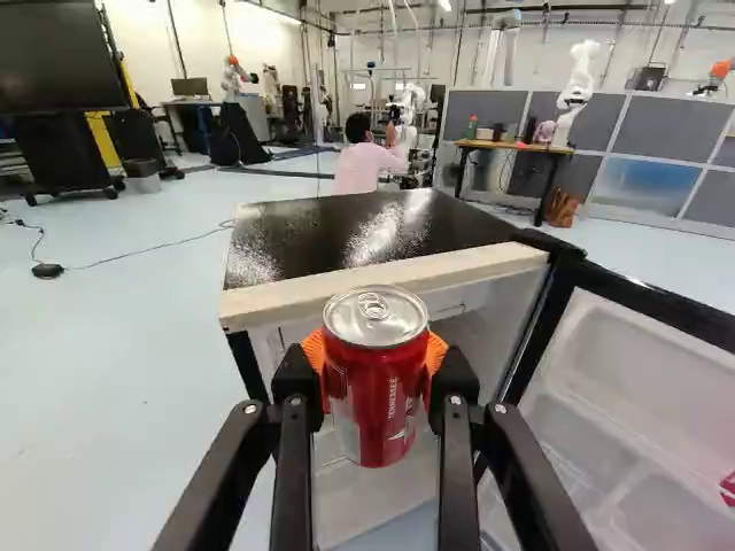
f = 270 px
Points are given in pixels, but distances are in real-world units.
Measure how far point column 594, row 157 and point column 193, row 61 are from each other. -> approximately 7.45 metres
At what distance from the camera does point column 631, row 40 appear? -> approximately 5.46 metres
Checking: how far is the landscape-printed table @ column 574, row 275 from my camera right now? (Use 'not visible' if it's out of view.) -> not visible
